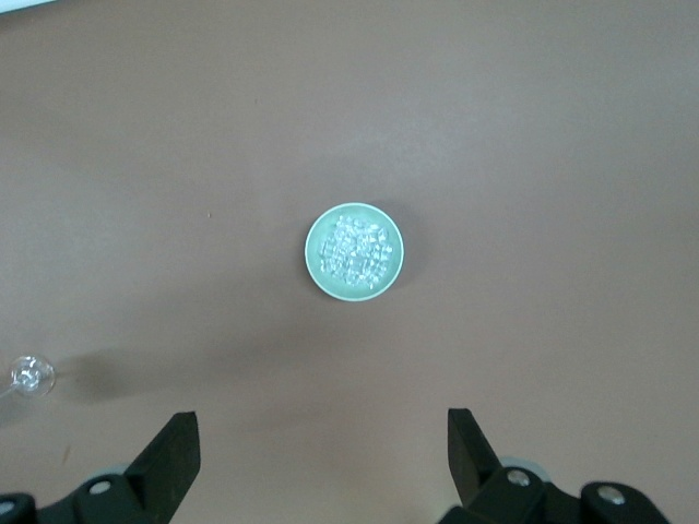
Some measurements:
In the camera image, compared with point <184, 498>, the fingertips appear higher.
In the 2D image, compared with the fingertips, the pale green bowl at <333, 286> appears higher.
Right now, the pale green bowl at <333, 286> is 44.4 centimetres from the gripper tips.
